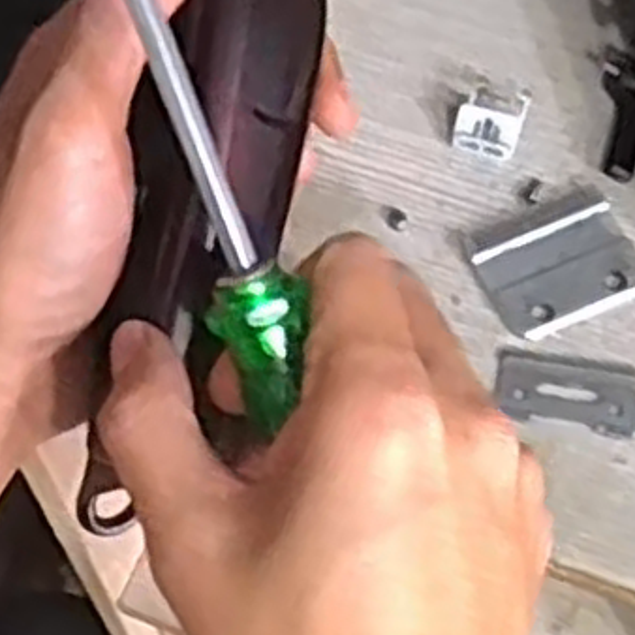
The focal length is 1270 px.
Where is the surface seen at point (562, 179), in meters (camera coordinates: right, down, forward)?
(0.075, -0.042, 0.397)

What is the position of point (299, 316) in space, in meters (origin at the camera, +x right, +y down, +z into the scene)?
(-0.004, 0.000, 0.288)

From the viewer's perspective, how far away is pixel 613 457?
357 mm

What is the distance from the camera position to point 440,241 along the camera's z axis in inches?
15.40

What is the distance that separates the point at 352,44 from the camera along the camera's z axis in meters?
0.417

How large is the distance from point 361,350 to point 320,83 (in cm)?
10.3

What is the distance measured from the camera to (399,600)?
0.260 metres

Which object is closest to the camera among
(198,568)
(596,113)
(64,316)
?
(198,568)

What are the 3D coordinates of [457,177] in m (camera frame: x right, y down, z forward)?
(0.043, -0.043, 0.402)

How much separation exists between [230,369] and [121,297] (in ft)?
0.142

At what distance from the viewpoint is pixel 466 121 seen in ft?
1.316

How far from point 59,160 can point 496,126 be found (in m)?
0.153

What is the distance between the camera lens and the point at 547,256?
0.382 m

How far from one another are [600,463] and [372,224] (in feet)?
0.330

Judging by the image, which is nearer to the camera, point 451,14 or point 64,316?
point 64,316

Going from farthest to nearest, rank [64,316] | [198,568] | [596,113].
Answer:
1. [596,113]
2. [64,316]
3. [198,568]

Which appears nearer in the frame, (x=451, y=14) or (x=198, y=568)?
(x=198, y=568)

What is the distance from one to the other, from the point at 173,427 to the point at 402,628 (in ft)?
0.233

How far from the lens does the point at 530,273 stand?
0.380m

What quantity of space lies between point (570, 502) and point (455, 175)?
0.367 ft

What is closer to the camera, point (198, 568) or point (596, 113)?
point (198, 568)

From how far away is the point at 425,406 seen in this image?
0.883 feet

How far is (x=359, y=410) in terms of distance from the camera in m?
0.263
